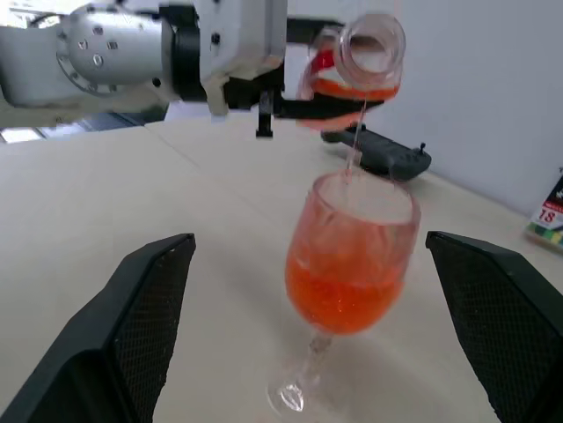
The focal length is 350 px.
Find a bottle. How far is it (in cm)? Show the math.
Position in the image: (356, 62)
Edges: (311, 55), (403, 58)
Size in pixels = sqrt((403 - 311)^2 + (58 - 55)^2) = 92 px
Physical size: about 5.3 cm
Depth = focal length * physical size / size in pixels = 350 * 5.3 / 92 = 20.2 cm
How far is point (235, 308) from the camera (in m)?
0.323
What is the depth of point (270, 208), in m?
0.483
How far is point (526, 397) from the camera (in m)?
0.064
